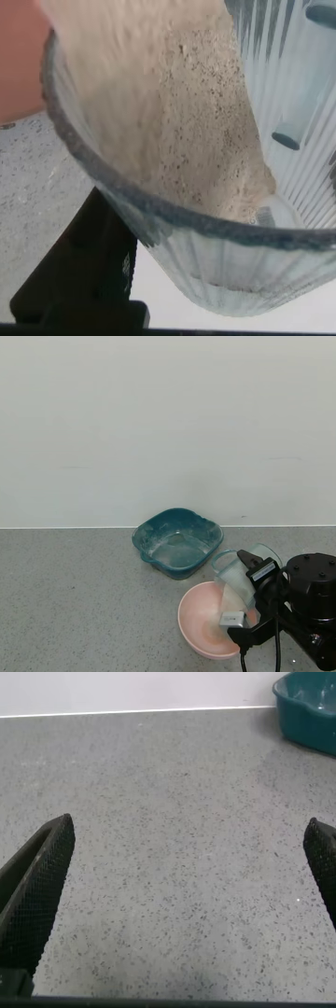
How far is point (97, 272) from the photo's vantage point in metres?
0.074

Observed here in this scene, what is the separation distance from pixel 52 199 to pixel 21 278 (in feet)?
0.399

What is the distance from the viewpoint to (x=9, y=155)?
0.215 m

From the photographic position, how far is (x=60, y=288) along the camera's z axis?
0.233 feet

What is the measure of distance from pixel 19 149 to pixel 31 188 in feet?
0.177

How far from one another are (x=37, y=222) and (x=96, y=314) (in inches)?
10.79

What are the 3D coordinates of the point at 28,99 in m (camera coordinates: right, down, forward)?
(-0.036, -0.018, 0.087)

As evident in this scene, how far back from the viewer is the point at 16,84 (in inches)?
3.44

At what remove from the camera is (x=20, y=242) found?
0.308 metres

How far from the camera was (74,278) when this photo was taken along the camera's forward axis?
0.073 m

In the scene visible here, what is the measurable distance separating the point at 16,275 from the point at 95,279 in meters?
0.323

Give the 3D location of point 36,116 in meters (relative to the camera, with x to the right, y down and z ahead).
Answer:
(-0.084, -0.034, 0.212)

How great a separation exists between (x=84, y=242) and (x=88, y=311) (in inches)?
0.83

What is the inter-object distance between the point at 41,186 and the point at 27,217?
34 mm

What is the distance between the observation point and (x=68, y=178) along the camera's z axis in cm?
30.9

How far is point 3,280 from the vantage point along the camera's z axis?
32.9 centimetres

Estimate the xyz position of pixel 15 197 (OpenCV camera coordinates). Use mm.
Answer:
(-116, 23, 253)

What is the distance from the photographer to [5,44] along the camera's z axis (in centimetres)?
9.2
